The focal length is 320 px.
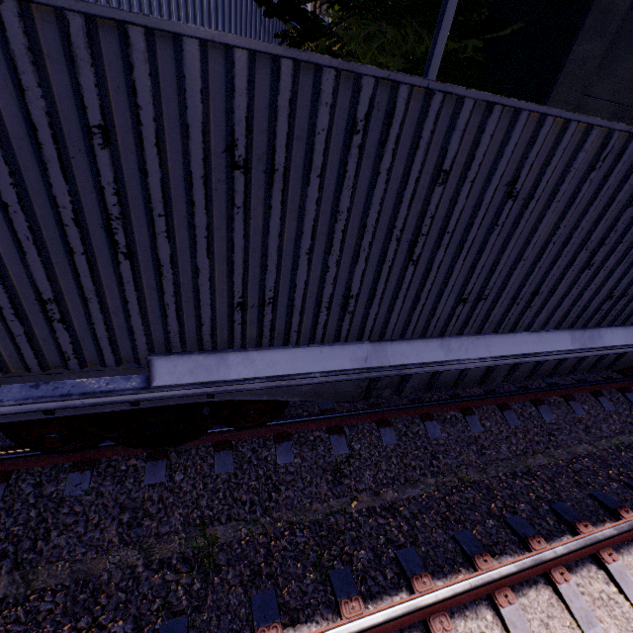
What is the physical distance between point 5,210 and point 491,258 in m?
4.12

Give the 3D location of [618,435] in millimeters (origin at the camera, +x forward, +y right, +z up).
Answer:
(5516, 5266, -2077)

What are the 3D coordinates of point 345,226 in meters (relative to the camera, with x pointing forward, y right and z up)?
(2.73, 0.25, 0.77)

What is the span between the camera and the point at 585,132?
2.83 meters

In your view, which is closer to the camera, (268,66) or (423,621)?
(268,66)

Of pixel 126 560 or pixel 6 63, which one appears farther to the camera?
pixel 126 560

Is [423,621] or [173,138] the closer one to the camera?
[173,138]

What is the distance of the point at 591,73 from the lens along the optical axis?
709cm

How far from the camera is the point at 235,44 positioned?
185 centimetres

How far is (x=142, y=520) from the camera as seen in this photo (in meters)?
3.39

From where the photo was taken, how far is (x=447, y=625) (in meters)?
2.89

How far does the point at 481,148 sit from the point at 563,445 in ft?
16.5

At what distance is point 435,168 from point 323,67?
1.19 m

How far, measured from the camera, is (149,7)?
6.03 metres

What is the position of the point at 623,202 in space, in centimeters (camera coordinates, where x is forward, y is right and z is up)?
(346, 336, 125)

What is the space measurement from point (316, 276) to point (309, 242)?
0.37 m

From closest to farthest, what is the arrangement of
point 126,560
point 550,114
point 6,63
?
point 6,63 < point 550,114 < point 126,560

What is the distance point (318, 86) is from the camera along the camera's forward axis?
82.4 inches

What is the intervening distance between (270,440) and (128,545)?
5.89 feet

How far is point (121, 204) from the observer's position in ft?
7.15

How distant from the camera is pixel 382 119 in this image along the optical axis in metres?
2.33

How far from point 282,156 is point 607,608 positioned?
5.43 m

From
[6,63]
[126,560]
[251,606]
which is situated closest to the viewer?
[6,63]
